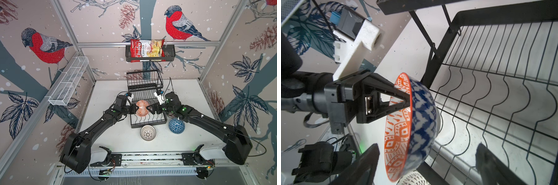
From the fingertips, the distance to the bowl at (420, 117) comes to 1 in.
